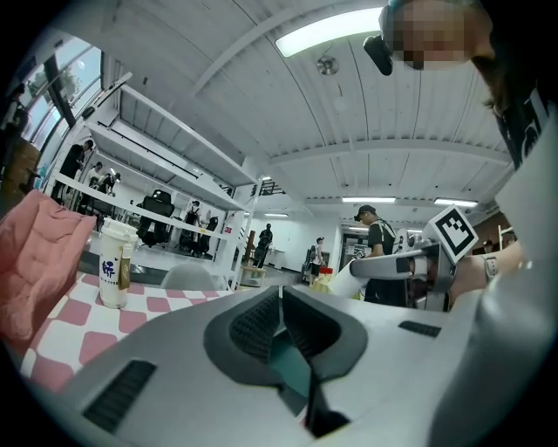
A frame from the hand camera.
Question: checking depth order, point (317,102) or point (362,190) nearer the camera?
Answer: Point (317,102).

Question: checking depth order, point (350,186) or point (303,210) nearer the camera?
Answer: Point (350,186).

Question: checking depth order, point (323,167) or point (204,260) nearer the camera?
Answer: Point (204,260).

